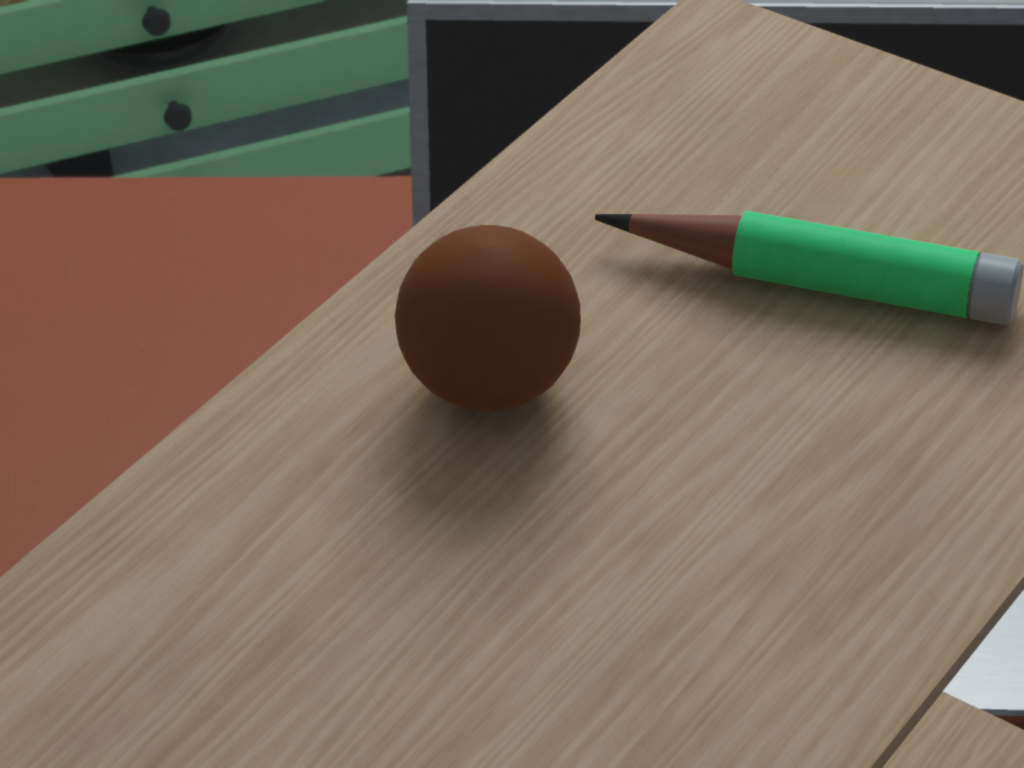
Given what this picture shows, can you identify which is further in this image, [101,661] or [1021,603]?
[1021,603]

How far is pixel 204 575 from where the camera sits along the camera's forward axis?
57.6cm

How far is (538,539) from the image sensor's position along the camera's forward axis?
57.9 cm

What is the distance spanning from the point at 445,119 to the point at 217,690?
29.56 inches

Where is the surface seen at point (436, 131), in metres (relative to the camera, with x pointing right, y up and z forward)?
(-0.037, 0.123, 1.278)

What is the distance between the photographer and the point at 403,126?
262.8cm

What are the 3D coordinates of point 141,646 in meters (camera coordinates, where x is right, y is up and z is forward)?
(-0.079, -0.056, 0.561)

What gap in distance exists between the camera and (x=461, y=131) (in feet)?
4.19

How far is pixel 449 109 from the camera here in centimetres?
127.3

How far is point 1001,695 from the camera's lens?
115.4 cm

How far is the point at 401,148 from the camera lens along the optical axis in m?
2.64

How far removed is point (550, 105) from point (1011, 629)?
0.33 metres

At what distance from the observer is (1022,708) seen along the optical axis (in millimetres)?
1148

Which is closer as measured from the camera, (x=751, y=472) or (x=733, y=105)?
(x=751, y=472)

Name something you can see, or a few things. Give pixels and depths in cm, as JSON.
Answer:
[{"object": "marker", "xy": [841, 261], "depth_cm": 62.6}]

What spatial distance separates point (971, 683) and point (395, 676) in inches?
25.74

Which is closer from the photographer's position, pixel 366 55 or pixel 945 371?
pixel 945 371

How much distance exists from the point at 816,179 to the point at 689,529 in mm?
131
